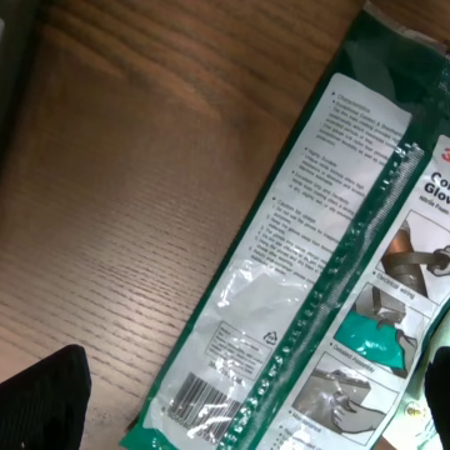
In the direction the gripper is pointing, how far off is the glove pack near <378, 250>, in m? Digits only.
0.129
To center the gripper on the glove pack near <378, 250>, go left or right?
right
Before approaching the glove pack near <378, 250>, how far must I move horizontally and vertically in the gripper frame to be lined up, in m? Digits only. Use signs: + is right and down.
0.070, 0.041
